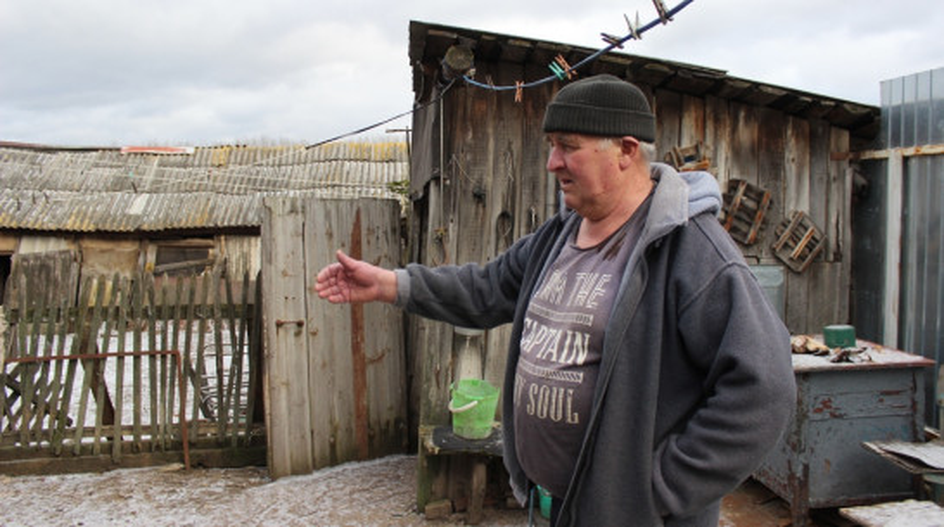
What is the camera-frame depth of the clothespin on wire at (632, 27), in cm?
377.3
